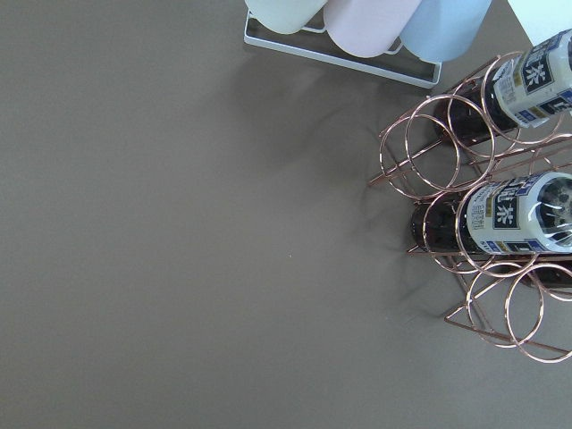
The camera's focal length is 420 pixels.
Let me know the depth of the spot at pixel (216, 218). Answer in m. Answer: about 0.444 m
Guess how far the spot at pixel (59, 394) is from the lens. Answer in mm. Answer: about 407 mm
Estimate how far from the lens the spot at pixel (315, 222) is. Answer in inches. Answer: about 18.1 in
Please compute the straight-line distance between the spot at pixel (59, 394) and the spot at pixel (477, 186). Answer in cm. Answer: about 44.4 cm
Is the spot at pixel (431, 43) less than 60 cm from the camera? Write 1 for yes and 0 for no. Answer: 1
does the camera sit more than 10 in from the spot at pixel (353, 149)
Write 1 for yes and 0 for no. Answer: 1
